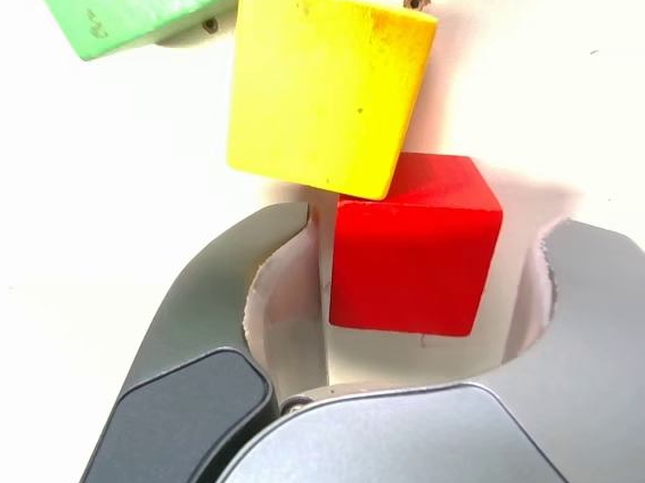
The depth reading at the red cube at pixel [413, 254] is 10.8 cm.
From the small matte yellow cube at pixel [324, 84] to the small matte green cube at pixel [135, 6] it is 4.5 cm.
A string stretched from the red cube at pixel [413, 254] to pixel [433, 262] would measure 0.5 cm.
